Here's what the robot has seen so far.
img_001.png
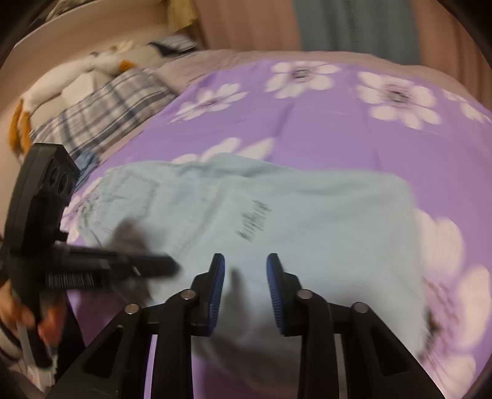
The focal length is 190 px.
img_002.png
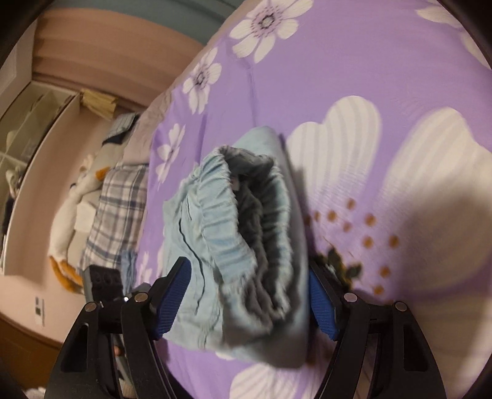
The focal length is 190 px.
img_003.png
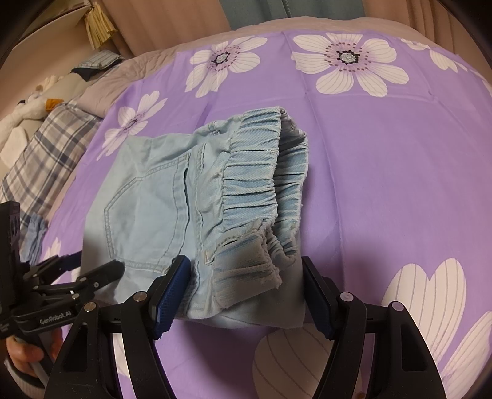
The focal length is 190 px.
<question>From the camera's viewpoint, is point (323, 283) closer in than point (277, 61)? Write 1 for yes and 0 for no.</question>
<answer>1</answer>
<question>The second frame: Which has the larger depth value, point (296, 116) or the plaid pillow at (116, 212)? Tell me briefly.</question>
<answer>That would be the plaid pillow at (116, 212).</answer>
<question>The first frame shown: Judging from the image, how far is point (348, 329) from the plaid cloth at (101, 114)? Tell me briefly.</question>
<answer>About 0.904 m, straight-line.</answer>
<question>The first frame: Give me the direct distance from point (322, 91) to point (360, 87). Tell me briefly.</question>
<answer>About 0.097 m.</answer>
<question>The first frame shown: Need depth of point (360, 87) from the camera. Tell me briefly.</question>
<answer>0.313 m.</answer>
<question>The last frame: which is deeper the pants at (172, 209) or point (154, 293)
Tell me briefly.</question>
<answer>The pants at (172, 209) is the more distant one.</answer>
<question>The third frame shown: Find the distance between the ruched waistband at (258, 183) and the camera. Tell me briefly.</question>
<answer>I'd say 0.093 m.</answer>
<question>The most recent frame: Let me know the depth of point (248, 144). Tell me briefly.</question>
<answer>Point (248, 144) sits about 0.102 m away.</answer>
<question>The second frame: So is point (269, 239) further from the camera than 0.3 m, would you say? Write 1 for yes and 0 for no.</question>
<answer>0</answer>
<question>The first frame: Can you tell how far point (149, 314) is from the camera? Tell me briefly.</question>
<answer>Around 0.069 m.</answer>
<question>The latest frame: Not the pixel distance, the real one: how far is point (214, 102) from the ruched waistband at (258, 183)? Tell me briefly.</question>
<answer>Close to 0.281 m.</answer>
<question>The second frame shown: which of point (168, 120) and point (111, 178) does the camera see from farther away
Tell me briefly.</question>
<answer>Point (111, 178) is the farther one.</answer>
